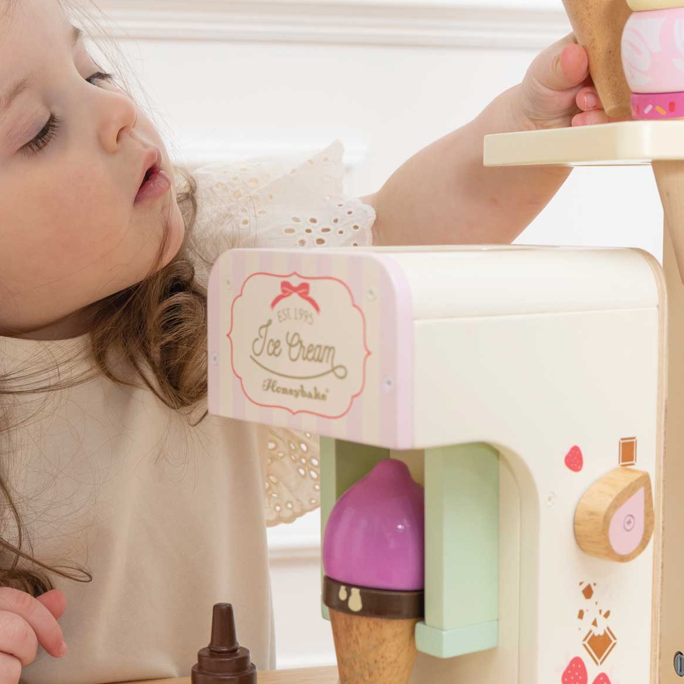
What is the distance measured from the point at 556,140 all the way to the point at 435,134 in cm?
103

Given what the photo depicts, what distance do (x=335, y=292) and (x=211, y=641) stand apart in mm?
202

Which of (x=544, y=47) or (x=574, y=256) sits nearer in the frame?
(x=574, y=256)

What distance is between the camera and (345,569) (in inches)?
21.9

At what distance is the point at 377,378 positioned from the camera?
1.63 ft

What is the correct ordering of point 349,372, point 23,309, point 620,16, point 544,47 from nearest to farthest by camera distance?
1. point 349,372
2. point 620,16
3. point 23,309
4. point 544,47

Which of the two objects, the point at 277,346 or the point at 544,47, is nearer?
the point at 277,346

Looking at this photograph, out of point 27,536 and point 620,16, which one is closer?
point 620,16

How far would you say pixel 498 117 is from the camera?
811 mm

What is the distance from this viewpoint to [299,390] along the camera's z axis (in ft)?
1.74

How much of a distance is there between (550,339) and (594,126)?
0.09 metres

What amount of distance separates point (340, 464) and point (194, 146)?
3.03 feet

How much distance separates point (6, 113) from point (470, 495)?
37 centimetres

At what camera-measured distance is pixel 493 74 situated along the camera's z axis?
1622 mm

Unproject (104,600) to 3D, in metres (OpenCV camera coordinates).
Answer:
(-0.16, 0.18, 0.90)

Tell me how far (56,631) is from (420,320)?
1.06 feet

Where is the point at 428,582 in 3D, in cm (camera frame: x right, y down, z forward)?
(4, 10, 55)

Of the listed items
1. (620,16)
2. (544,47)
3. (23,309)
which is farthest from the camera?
(544,47)

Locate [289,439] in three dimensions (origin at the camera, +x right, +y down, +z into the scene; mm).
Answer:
(-38, 71, 960)

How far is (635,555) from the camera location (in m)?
0.57

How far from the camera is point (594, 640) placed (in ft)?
1.89

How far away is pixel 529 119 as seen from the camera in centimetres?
76

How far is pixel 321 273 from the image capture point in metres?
0.52
